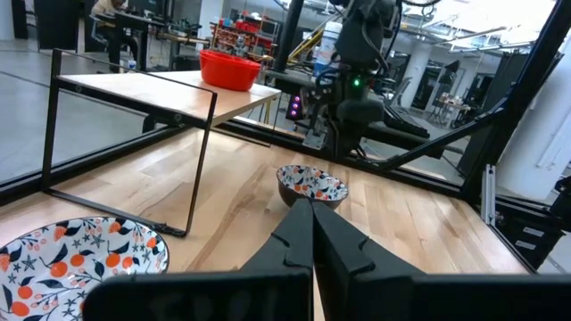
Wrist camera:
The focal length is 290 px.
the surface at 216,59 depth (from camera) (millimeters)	665
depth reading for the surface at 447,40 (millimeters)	4275
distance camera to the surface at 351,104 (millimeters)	472
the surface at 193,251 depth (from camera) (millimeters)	421
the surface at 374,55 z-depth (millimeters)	425
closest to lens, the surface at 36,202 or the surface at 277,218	surface at 36,202
